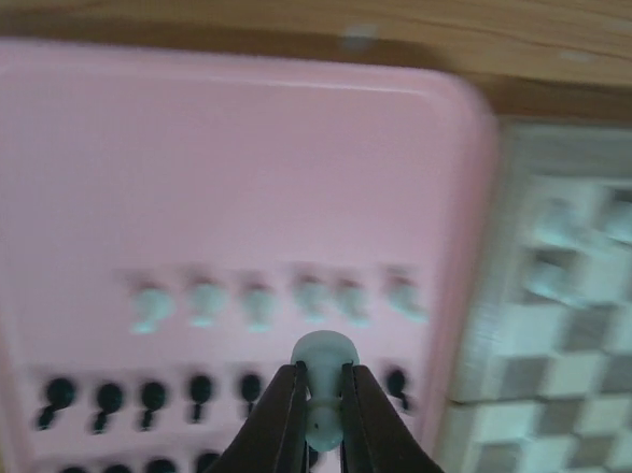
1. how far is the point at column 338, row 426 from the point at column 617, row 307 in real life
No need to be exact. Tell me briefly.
I get 19 cm.
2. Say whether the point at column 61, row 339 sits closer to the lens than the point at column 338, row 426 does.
No
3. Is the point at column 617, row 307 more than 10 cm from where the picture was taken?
Yes
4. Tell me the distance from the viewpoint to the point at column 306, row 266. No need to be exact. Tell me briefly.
20 cm from the camera.
